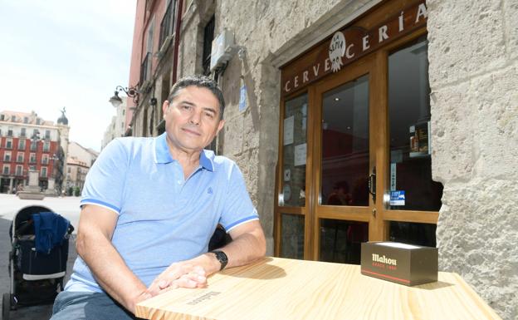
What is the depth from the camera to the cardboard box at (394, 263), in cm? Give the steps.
Opposite edges: (360, 259), (438, 269)
Physical size across the view: about 30.2 cm
Size in pixels = sqrt((438 - 360)^2 + (269 - 259)^2) = 79 px
Focal length: about 360 px
Distance from the camera = focal length * physical size / size in pixels = 360 * 30.2 / 79 = 137.6 cm
